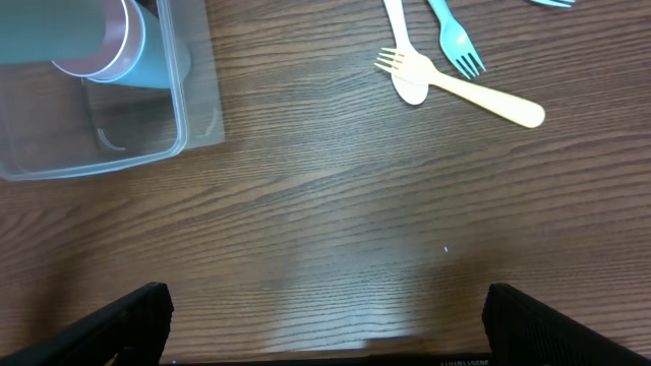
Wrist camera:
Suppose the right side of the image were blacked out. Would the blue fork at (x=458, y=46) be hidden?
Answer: yes
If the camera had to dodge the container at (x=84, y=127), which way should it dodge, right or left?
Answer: right
